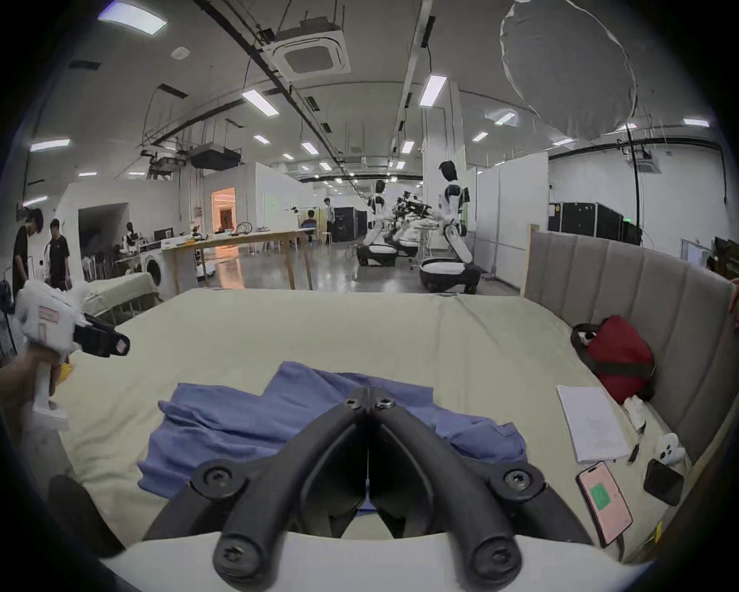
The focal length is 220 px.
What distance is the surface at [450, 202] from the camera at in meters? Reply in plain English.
Somewhere near 2.08m.
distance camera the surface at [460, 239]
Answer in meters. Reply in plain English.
Around 2.33m.
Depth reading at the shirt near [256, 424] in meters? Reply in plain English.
Close to 0.31m.
